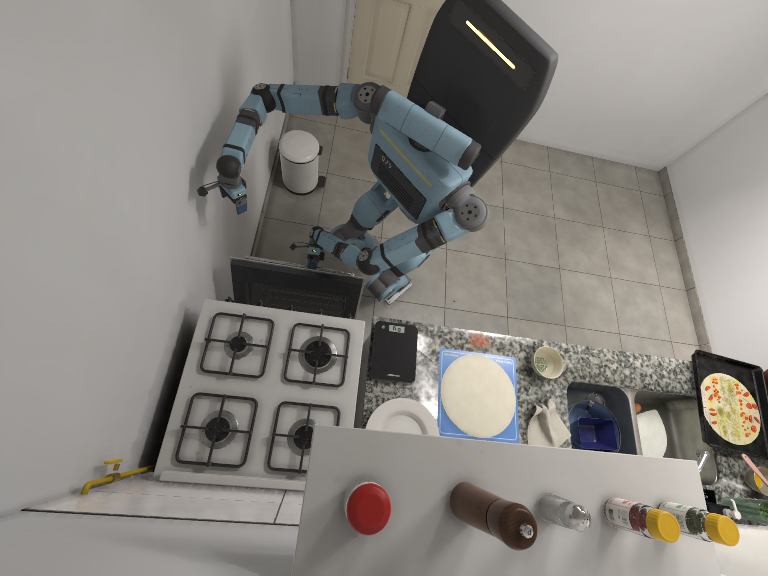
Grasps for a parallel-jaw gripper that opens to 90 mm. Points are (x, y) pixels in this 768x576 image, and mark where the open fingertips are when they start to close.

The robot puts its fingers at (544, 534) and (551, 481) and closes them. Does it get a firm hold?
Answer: No

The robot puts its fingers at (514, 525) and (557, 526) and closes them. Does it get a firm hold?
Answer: No

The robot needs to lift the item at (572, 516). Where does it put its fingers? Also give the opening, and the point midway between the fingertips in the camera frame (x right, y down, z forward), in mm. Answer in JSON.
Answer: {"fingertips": [[566, 535], [570, 494]], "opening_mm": 54, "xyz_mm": [272, 334, 536]}

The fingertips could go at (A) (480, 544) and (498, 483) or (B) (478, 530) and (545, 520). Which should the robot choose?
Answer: B

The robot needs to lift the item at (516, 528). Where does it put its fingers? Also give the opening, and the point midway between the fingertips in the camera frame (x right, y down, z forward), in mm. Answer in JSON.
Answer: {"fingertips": [[503, 555], [518, 492]], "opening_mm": 69, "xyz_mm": [151, 279, 432]}

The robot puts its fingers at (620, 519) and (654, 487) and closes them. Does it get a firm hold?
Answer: No

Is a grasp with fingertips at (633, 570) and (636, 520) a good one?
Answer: No

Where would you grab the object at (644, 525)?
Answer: [[647, 497], [648, 545]]

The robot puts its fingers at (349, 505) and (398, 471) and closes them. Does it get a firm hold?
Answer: No

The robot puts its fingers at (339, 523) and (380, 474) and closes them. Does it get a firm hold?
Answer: Yes

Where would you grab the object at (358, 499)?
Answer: [[343, 528], [388, 483]]

